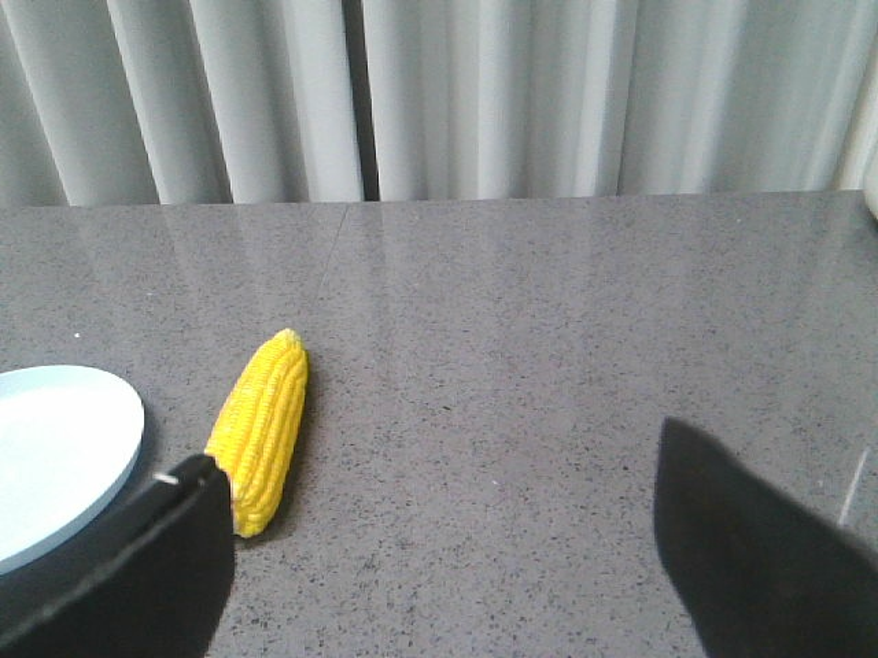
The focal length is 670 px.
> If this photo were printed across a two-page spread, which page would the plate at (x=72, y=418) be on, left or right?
left
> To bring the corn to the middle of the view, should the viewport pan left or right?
left
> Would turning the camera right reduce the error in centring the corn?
no
